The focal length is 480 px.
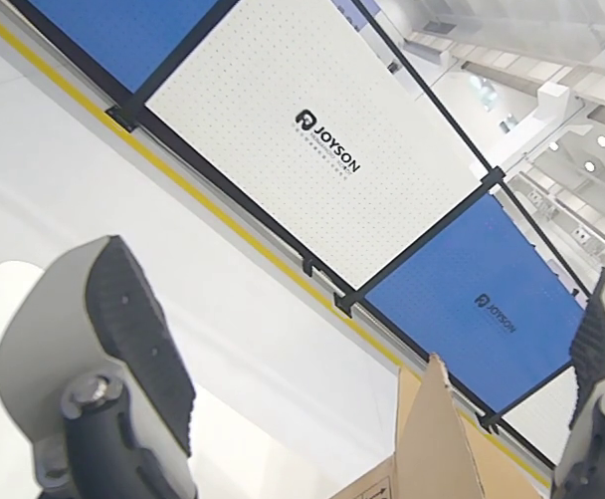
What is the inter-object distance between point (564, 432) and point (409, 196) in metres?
2.277

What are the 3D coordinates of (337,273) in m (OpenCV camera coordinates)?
(0.206, 0.135, 2.683)

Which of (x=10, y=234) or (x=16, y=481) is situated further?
(x=10, y=234)

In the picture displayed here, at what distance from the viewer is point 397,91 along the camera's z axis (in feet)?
7.247

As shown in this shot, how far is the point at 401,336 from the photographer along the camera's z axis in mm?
2896

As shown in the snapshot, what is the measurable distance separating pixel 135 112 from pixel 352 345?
5.042 ft

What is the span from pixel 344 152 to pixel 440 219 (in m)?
0.649

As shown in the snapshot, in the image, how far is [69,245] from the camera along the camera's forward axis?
4.903ft

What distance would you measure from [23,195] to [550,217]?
32.698 feet

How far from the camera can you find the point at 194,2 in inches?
80.10

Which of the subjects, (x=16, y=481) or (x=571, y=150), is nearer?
(x=16, y=481)

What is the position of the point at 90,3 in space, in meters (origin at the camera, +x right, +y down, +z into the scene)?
(-0.873, -1.012, 2.045)

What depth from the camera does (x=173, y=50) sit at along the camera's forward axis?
212.5cm

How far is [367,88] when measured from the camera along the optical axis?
7.216 ft

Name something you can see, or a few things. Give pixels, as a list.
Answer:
- box [431,462]

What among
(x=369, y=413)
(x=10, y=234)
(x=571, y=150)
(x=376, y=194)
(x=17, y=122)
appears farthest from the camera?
(x=571, y=150)

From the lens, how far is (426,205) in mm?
2490

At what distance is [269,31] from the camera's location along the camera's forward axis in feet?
6.836
